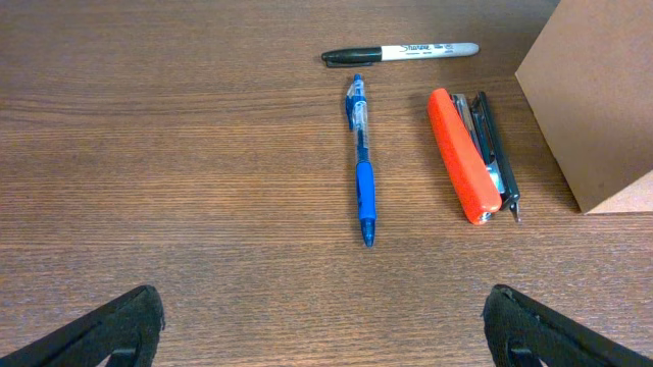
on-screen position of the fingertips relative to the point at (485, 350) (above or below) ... above
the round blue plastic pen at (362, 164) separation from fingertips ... 13.8 cm
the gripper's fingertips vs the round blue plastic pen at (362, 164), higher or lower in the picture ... lower
